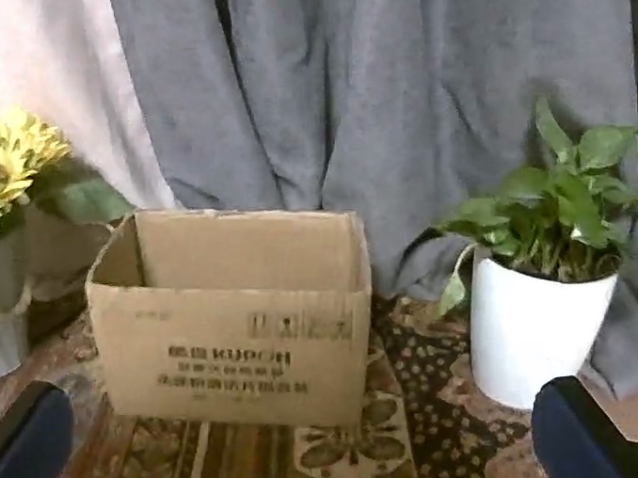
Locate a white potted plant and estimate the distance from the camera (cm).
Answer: (x=550, y=288), 43.2cm
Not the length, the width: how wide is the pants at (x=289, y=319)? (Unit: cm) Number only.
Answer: Not in view
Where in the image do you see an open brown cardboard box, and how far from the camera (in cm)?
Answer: (x=231, y=321), 44.3cm
